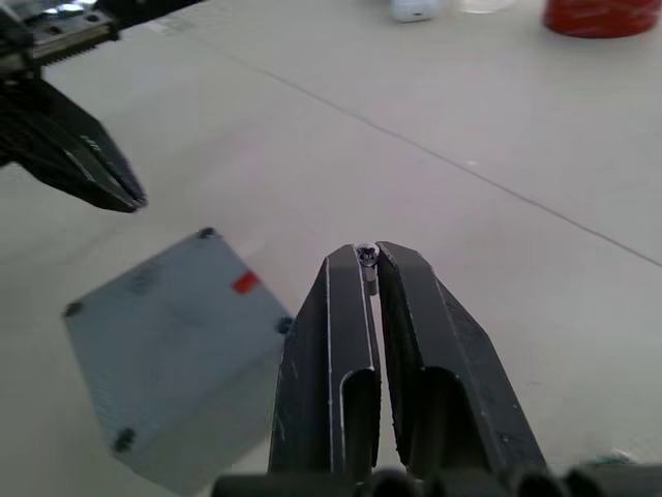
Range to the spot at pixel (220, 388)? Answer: 13.4 centimetres
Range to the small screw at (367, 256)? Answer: 9.3 centimetres
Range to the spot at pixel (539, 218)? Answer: 24.3 centimetres
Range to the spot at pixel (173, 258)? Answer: 17.6 centimetres
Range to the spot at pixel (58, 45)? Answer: 16.6 centimetres
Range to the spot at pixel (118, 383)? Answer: 13.8 centimetres
